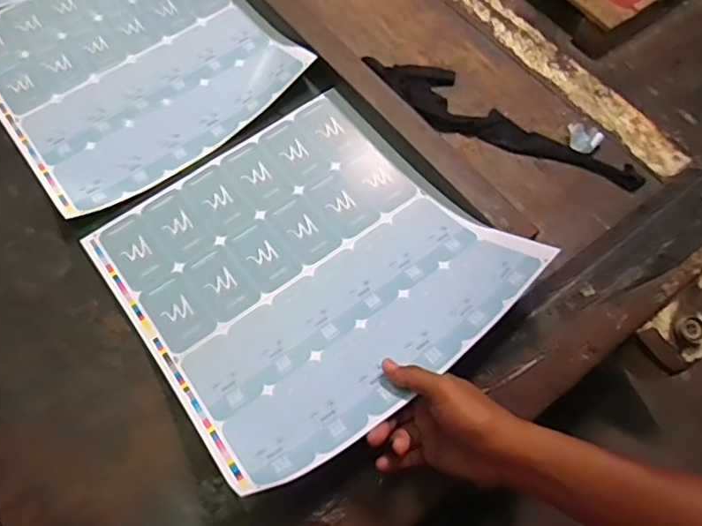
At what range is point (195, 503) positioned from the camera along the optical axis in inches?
21.52

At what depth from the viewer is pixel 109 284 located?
2.097 feet

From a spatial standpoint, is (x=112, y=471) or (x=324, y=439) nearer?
(x=324, y=439)

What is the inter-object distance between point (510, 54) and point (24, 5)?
27.04 inches

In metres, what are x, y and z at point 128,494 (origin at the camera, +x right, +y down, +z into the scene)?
(-0.213, 0.222, 0.551)

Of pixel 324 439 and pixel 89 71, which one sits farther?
pixel 89 71

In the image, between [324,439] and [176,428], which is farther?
[176,428]

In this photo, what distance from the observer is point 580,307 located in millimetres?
599

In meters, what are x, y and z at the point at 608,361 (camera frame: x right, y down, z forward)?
(0.305, 0.117, 0.679)

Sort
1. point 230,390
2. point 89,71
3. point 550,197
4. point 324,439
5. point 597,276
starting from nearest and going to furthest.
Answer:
1. point 324,439
2. point 230,390
3. point 597,276
4. point 550,197
5. point 89,71

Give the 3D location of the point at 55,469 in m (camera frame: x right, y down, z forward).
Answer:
(-0.285, 0.200, 0.556)

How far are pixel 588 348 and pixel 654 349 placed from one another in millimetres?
75

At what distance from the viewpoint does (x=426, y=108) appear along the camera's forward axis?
2.395 ft

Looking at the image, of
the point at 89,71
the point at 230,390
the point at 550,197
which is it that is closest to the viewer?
the point at 230,390

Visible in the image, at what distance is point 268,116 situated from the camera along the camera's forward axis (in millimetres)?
739

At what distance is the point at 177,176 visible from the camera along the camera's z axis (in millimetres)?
699

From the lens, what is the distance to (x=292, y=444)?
0.49 m

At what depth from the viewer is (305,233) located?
25.90 inches

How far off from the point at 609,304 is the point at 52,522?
1.931ft

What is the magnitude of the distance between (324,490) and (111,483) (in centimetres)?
20.8

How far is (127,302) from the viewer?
2.064ft

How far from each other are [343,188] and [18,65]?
48.0 cm

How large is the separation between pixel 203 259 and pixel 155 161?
6.06 inches
